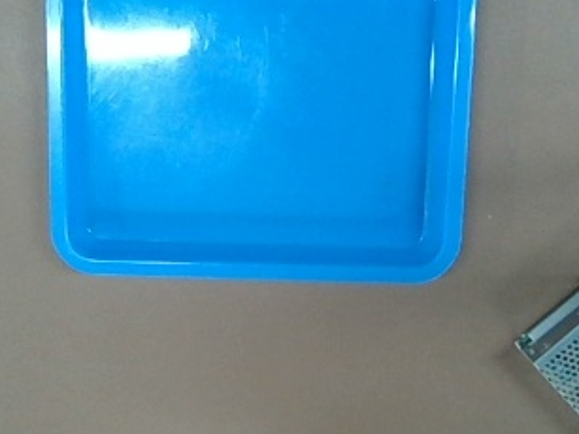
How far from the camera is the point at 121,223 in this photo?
2.025ft

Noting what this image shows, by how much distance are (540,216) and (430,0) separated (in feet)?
0.663

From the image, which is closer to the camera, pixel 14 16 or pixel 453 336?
pixel 14 16

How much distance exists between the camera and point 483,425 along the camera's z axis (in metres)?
0.659

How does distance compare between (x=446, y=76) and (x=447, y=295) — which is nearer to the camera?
(x=446, y=76)

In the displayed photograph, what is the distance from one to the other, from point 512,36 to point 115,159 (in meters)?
0.341

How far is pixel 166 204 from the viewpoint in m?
0.616

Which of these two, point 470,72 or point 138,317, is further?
point 138,317

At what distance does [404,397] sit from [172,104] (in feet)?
1.064

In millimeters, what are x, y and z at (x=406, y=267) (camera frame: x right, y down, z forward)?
(95, 41, 605)

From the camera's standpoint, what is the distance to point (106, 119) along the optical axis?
1.973ft

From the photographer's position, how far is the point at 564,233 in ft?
2.071

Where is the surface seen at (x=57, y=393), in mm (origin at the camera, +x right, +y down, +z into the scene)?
(-207, 157, 642)

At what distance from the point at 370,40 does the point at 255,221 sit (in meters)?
0.177

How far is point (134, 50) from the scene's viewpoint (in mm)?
592

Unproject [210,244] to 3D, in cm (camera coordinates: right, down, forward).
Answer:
(-6.7, 2.3, 61.8)

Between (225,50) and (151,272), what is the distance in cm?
19.2

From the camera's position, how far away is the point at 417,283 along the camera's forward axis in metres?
0.634

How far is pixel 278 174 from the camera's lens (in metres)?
0.614

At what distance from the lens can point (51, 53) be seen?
568mm

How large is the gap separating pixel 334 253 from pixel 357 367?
0.347ft
